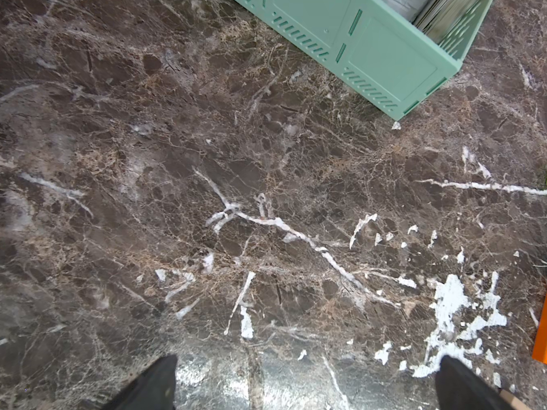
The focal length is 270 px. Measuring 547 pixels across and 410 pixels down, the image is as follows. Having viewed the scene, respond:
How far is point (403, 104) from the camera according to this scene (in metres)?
0.248

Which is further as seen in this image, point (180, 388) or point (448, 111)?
point (448, 111)

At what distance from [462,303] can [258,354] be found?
212mm

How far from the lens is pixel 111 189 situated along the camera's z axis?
9.85 inches

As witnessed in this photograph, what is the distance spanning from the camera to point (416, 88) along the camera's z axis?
0.225 m

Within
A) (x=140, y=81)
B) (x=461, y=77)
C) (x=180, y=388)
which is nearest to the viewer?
(x=180, y=388)

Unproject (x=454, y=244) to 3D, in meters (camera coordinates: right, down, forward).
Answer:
(0.191, 0.039, 0.264)

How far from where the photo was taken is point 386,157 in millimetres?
270

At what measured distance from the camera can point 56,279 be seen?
0.784ft

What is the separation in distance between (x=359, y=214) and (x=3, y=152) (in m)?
0.303

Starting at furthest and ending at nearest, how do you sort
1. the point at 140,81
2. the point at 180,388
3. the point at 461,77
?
the point at 461,77 → the point at 140,81 → the point at 180,388

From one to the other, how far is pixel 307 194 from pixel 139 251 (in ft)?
0.502

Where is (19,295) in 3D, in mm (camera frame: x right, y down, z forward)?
(-196, 68, 236)

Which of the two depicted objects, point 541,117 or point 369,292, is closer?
point 369,292

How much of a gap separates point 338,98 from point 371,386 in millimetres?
266

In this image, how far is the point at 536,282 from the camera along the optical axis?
0.265 m

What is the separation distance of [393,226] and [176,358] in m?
0.227

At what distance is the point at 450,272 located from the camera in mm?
260

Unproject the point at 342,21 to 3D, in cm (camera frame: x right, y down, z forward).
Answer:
(5.6, -13.7, 21.9)

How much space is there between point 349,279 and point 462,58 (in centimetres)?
19.1

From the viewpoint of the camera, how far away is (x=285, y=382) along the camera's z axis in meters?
0.239

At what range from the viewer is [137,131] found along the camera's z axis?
25.7cm

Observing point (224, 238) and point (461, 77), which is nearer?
point (224, 238)
